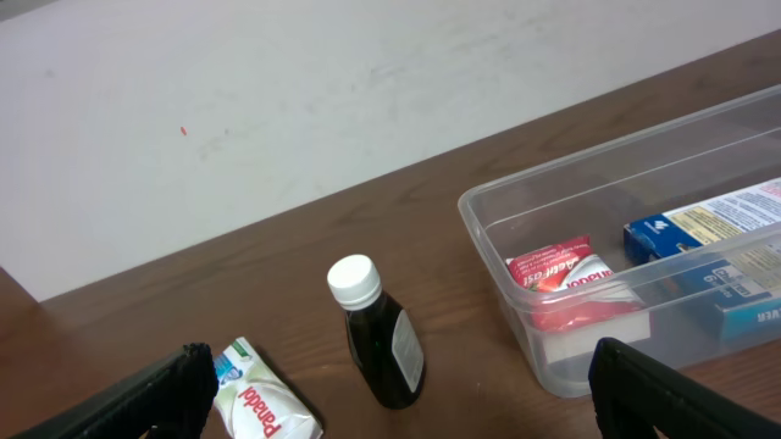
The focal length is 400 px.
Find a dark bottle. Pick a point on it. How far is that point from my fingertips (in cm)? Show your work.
Where the fingertips would meet: pixel (389, 360), depth: about 9.5 cm
Dark bottle: pixel (386, 351), depth: about 25.3 cm
Forward = object depth - fingertip depth = 25.3 - 9.5 = 15.8 cm
Right of the fingertips: about -0.4 cm
Down from the fingertips: about 5.0 cm
Straight-line distance = sqrt(forward^2 + right^2 + down^2) = sqrt(15.8^2 + (-0.4)^2 + 5.0^2) = 16.6 cm
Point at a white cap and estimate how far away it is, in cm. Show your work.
Pixel: (354, 276)
Edges: (343, 258), (366, 305)
Apparent size = sqrt((366 - 343)^2 + (305 - 258)^2) = 52 px
True size: about 3.3 cm
Depth = focal length * true size / apparent size = 400 * 3.3 / 52 = 25.4 cm
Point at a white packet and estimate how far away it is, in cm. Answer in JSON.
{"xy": [264, 414], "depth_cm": 27.3}
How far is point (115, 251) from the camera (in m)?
0.618
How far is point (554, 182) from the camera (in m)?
0.304
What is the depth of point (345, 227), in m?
0.524
